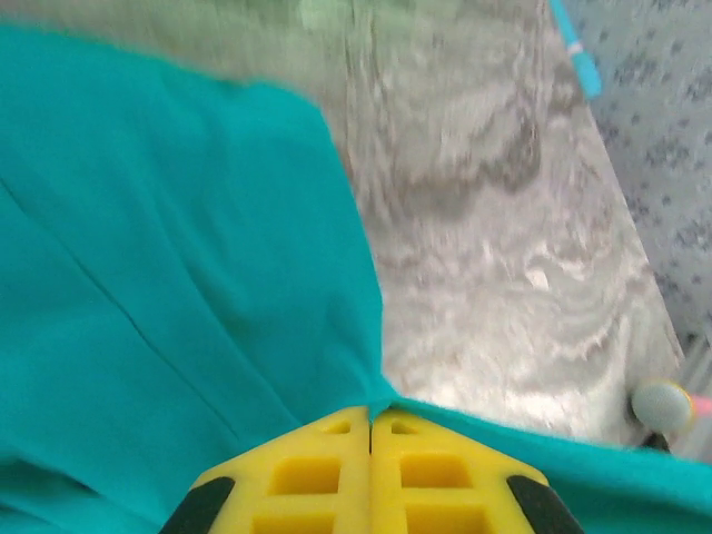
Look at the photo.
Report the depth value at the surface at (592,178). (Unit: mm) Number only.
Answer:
500
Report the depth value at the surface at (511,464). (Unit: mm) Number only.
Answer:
65
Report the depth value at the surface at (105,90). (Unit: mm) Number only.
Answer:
207
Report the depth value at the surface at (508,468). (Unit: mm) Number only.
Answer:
64
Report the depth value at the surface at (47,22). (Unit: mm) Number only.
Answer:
218
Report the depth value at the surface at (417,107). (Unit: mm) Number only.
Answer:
359
